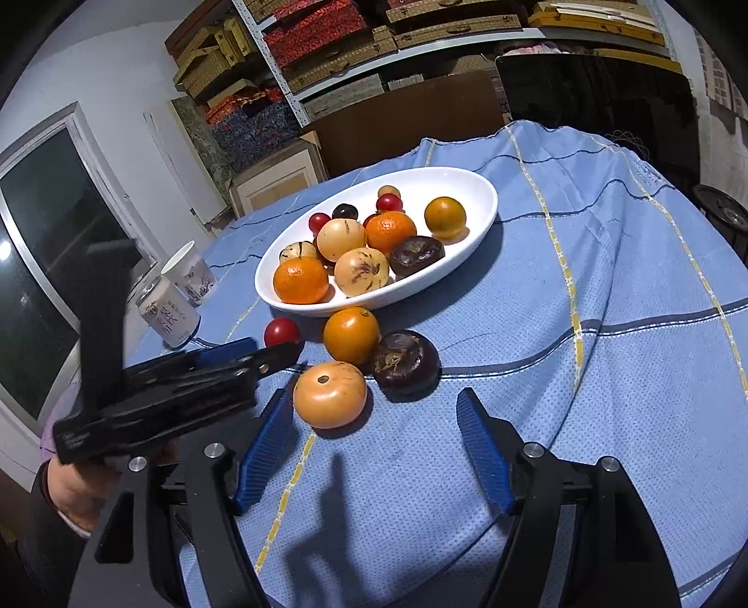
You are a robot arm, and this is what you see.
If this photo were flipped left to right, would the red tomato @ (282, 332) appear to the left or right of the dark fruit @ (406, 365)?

right

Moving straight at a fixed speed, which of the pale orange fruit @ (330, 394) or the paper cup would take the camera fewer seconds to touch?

the pale orange fruit

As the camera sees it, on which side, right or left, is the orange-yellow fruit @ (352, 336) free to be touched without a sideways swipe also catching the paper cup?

right

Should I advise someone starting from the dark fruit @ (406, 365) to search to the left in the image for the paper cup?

yes

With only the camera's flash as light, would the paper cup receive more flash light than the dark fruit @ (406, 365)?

no

